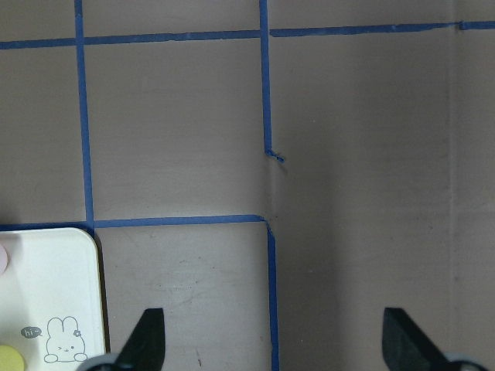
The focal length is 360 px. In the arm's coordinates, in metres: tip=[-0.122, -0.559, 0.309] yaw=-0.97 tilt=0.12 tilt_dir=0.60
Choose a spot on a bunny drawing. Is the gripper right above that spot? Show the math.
Bunny drawing: pixel (66, 347)
Where the gripper would land: (261, 230)
Gap right in the picture: about -0.268 m
Gap up in the picture: about -0.154 m
Picture right, in the arm's axes = (cos(yaw), sin(yaw)) = (cos(-0.97), sin(-0.97)) = (0.565, -0.825)
Picture up, in the arm's axes = (-sin(yaw), cos(yaw)) = (0.825, 0.565)
Move = gap right * picture right + gap up * picture up = -0.268 * (0.565, -0.825) + (-0.154) * (0.825, 0.565) = (-0.278, 0.134) m
Target = tip + move = (-0.122, -0.559) + (-0.278, 0.134) = (-0.400, -0.425) m
Length of the move = sqrt((-0.278)^2 + 0.134^2) = 0.309 m
Lined up (within 0.02 m)? 0.309 >= 0.02, so no
